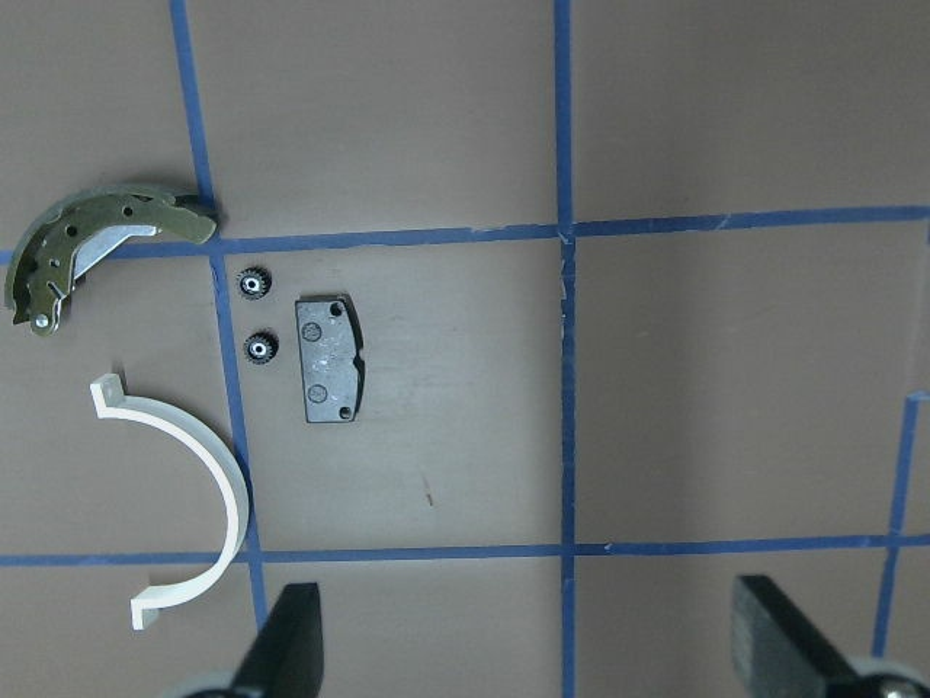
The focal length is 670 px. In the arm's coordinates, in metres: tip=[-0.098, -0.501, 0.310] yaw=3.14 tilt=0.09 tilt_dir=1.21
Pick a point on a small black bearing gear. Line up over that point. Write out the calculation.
Small black bearing gear: pixel (253, 279)
Going straight down, the gripper lands at: (503, 343)
Gap right in the image ≈ -0.169 m
Gap up in the image ≈ 0.050 m
Image right, in the arm's axes = (cos(yaw), sin(yaw)) = (cos(3.14), sin(3.14)) = (-1.000, 0.002)
Image up, in the arm's axes = (-sin(yaw), cos(yaw)) = (-0.002, -1.000)
Move = gap right × image right + gap up × image up = -0.169 × (-1.000, 0.002) + 0.050 × (-0.002, -1.000) = (0.169, -0.050) m
New position = tip + move = (-0.098, -0.501) + (0.169, -0.050) = (0.071, -0.551) m
Distance to move = √(0.169² + (-0.050)²) = 0.176 m
Lined up to begin with (within 0.02 m)? 0.176 ≥ 0.02, so no
